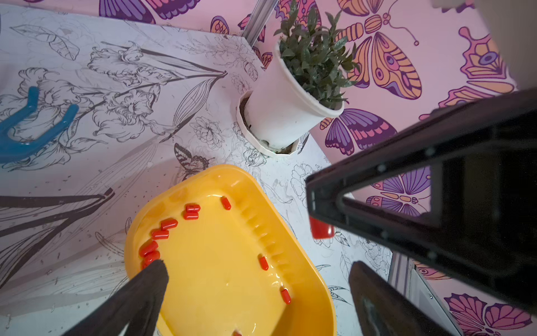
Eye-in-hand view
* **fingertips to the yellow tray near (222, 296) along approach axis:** 7.9 cm.
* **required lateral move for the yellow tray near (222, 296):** Left.
